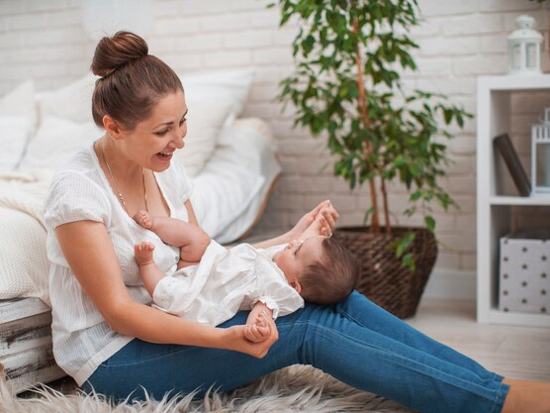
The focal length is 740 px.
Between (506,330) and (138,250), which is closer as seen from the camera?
(138,250)

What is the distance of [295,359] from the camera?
1626 mm

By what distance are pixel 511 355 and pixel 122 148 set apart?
4.42 ft

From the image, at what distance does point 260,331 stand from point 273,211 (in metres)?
1.99

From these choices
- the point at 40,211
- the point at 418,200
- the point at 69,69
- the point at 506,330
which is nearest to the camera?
the point at 40,211

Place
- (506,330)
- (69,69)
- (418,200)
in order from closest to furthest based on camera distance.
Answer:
(506,330) → (418,200) → (69,69)

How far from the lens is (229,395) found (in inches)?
69.5

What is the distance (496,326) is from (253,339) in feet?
4.82

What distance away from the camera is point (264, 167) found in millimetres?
3105

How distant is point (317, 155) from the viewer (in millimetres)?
3291

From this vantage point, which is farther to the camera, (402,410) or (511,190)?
(511,190)

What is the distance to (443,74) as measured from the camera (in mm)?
3041

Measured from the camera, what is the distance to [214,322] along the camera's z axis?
5.25 ft

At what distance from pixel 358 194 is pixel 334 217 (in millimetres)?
1335

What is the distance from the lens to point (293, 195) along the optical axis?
336 centimetres

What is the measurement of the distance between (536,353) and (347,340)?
980mm

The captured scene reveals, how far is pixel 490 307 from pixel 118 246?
154 centimetres

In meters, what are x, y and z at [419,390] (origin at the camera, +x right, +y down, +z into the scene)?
(0.29, 0.37, 1.50)

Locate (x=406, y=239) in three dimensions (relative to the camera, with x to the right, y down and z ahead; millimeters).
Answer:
(455, 113, 2568)

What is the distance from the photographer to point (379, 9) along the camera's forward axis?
252cm

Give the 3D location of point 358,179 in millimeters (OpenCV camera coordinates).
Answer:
(330, -106, 2924)

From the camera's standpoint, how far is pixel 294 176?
3348mm

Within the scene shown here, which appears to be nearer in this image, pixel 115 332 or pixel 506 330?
pixel 115 332
